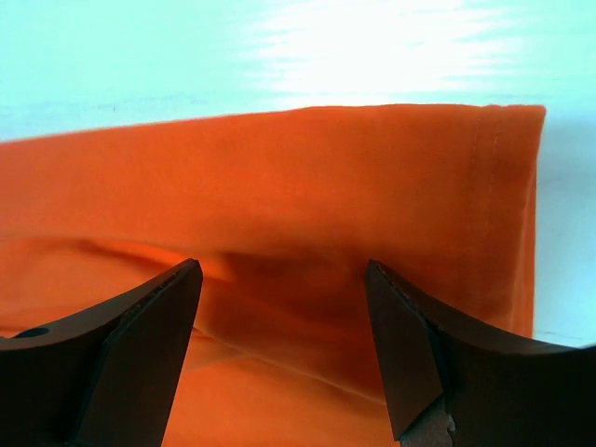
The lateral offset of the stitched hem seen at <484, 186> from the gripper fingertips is 7.3 centimeters right.
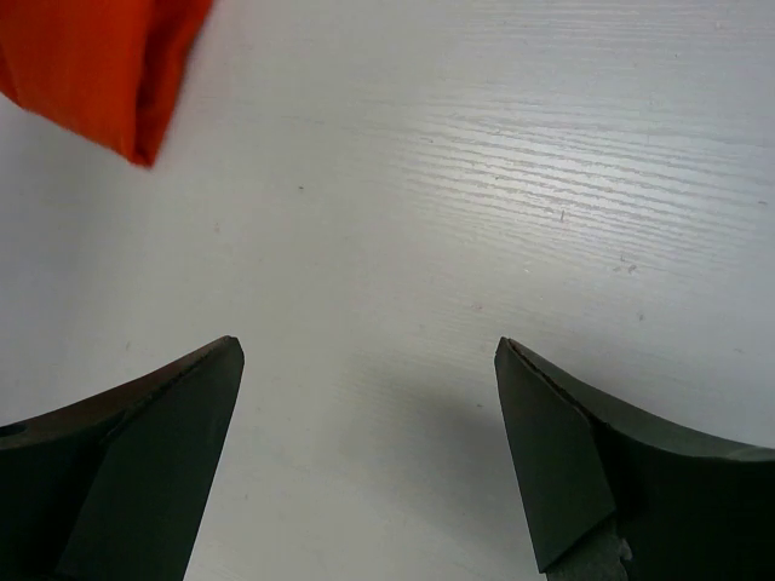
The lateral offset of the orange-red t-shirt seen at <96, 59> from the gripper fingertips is 17.4 centimeters left.
